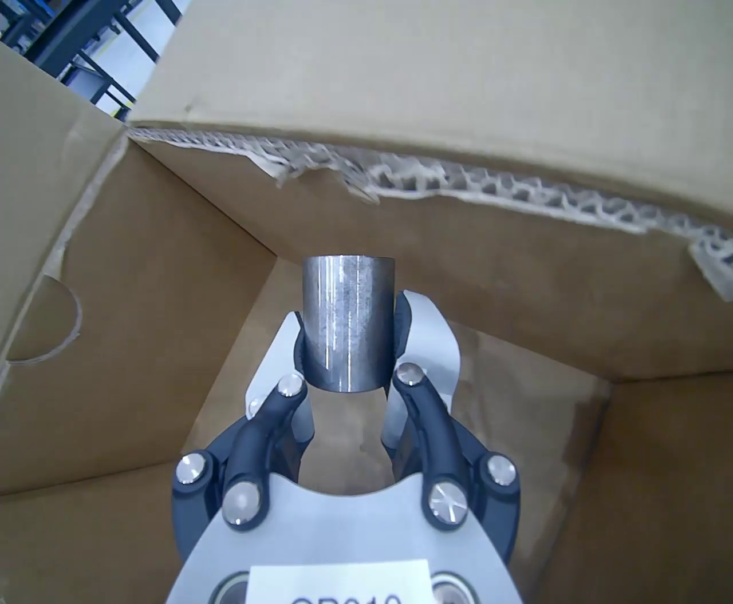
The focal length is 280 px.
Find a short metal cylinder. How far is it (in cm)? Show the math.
Location: (349, 297)
Opposite edges: (347, 393), (349, 255)
Size in pixels = sqrt((349 - 347)^2 + (393 - 255)^2) = 138 px
Actual size: about 5.0 cm
Distance from the camera = focal length * actual size / size in pixels = 280 * 5.0 / 138 = 10.1 cm
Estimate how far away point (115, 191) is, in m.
0.158
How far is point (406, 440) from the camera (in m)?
0.084
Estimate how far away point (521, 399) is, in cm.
18.5
